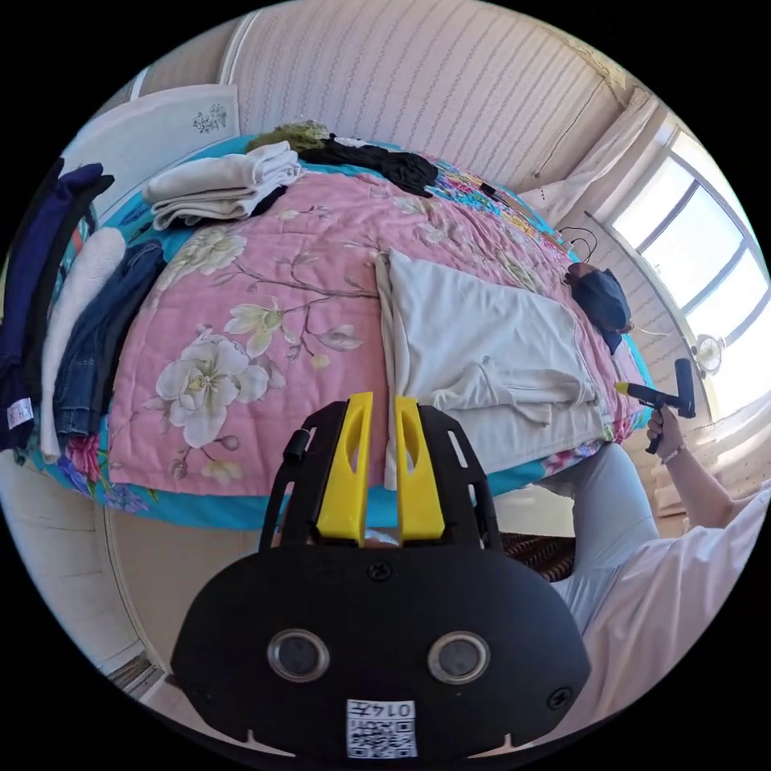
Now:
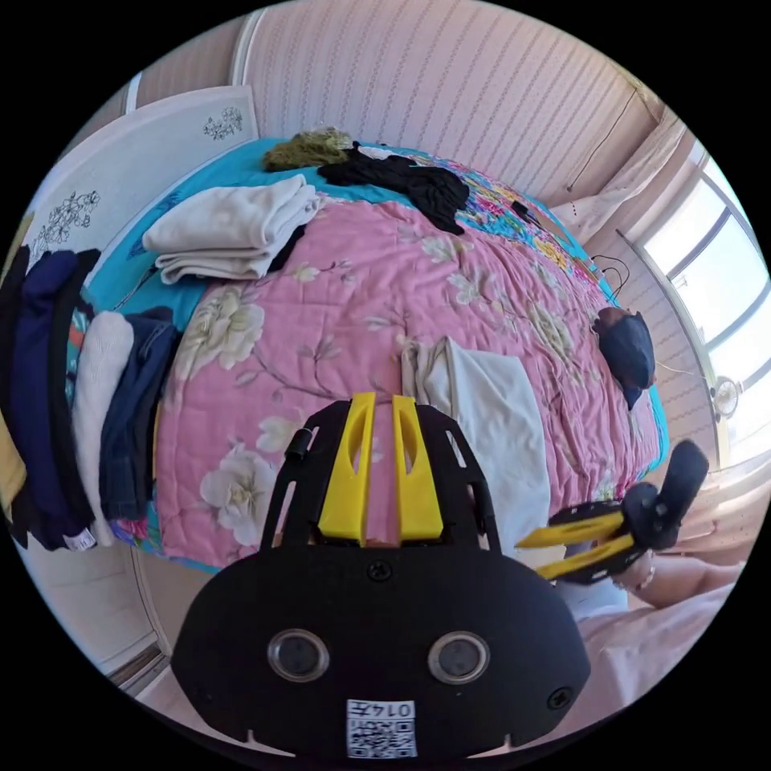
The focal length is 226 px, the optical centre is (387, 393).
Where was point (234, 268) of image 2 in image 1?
[223, 209]
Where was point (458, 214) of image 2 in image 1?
[427, 187]
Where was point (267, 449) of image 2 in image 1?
[235, 331]
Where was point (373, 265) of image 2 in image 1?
[348, 209]
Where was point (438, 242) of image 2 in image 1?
[408, 200]
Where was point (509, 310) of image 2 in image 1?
[478, 252]
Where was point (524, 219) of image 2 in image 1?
[491, 198]
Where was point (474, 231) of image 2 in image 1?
[442, 198]
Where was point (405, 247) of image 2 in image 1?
[378, 201]
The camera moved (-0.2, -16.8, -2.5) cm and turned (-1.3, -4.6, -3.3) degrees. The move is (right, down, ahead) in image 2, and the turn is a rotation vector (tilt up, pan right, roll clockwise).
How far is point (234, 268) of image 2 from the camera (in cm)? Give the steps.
Same point in image 1: (223, 209)
Lens distortion: too large to triangulate
Estimated depth ≈ 33.9 cm
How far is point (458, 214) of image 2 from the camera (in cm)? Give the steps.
Same point in image 1: (427, 187)
Lens distortion: too large to triangulate
Estimated depth ≈ 68.5 cm
